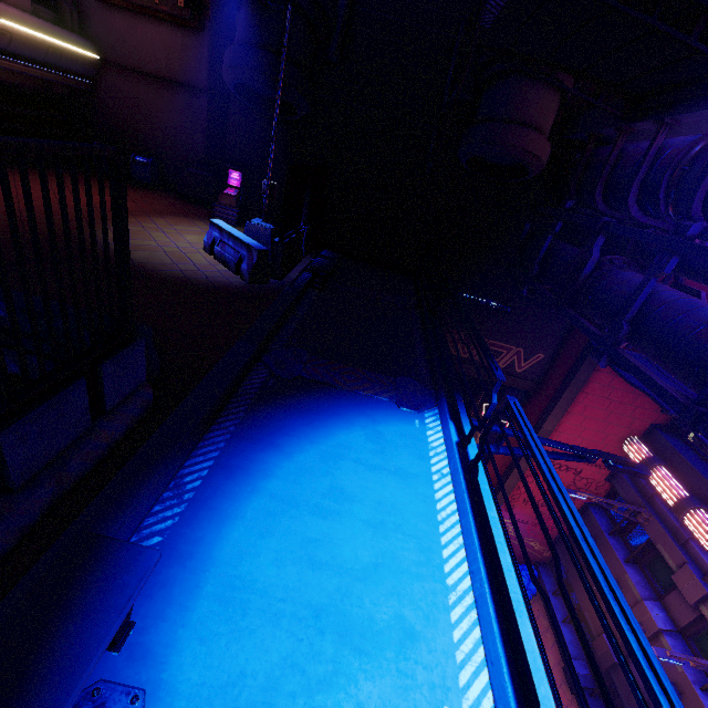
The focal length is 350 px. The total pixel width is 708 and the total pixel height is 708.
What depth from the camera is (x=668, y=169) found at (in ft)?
23.6

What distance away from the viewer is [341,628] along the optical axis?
116 inches

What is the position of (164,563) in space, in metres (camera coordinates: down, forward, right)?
(1.80, 3.03, -1.63)

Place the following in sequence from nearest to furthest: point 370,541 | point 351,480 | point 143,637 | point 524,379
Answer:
point 143,637 < point 370,541 < point 351,480 < point 524,379

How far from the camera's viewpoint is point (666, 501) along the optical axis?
13062 millimetres

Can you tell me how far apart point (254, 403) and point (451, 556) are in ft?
10.4

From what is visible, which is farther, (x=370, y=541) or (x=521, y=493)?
(x=521, y=493)

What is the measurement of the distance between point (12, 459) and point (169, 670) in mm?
1903

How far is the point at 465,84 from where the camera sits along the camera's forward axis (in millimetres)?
11086

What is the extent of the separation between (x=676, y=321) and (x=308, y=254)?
9.90m

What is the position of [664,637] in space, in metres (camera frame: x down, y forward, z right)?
(9.29, 11.59, 10.16)

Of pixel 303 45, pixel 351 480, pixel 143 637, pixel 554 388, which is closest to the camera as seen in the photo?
pixel 143 637

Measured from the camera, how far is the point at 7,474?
264cm

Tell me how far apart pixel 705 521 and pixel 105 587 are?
15531mm

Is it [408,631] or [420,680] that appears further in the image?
[408,631]

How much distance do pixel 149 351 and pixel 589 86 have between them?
1512 centimetres

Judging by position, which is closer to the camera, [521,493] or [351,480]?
[351,480]

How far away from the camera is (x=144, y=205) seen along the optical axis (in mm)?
12602

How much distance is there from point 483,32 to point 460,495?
351 inches

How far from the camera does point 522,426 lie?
372cm

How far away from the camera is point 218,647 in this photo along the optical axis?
264 cm

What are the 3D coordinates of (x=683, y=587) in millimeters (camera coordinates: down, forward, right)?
(7482, 11320, 10524)

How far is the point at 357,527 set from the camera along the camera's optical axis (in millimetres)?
3795
